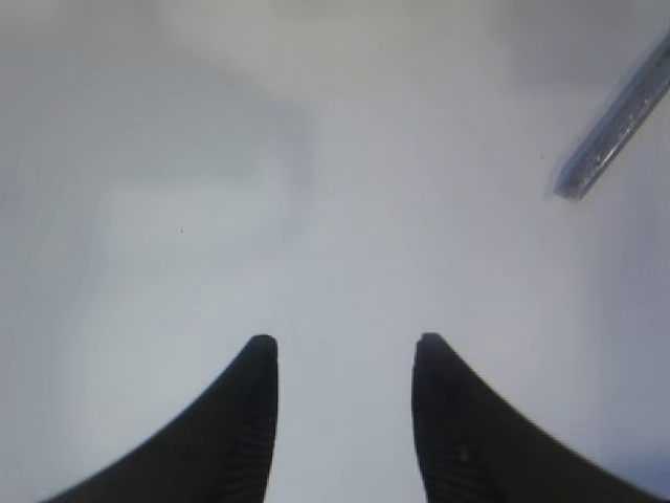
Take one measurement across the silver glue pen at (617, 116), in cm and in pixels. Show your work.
Physical size: about 2.0 cm
Endpoints: (607, 108), (635, 131)
Size in the image = sqrt((635 - 607)^2 + (131 - 108)^2) = 36 px
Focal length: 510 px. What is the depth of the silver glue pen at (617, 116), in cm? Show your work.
Distance from the camera = focal length * physical size / size in the image = 510 * 2.0 / 36 = 28.3 cm
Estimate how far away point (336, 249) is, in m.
0.316
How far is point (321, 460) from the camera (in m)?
0.329
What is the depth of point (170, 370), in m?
0.329
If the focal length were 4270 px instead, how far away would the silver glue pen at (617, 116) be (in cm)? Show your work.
Distance from the camera = focal length * physical size / size in the image = 4270 * 2.0 / 36 = 237.2 cm
